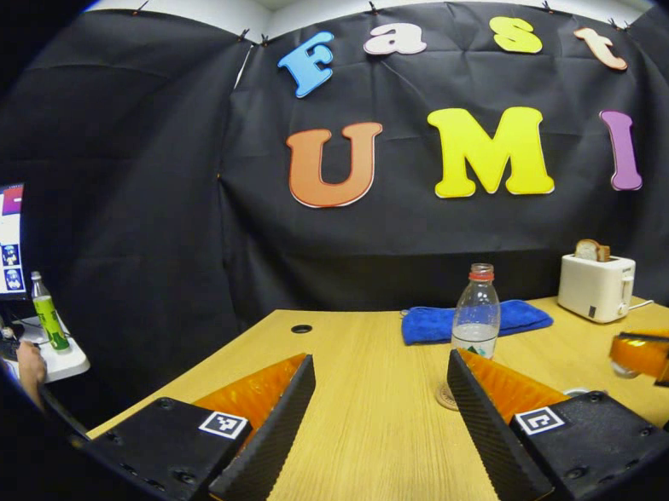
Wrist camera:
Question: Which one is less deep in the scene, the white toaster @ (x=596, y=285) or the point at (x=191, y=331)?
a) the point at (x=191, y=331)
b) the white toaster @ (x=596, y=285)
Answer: b) the white toaster @ (x=596, y=285)

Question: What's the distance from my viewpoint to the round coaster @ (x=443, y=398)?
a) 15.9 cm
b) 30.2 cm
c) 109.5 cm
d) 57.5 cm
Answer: b) 30.2 cm

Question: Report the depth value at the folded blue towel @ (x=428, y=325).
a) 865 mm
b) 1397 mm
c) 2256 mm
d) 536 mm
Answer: d) 536 mm

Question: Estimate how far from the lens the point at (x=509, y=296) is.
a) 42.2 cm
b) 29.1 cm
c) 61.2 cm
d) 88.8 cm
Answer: c) 61.2 cm

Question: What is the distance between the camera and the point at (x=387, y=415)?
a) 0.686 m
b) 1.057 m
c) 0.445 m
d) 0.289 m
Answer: d) 0.289 m

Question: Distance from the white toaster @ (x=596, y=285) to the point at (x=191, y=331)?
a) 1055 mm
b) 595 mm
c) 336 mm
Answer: a) 1055 mm

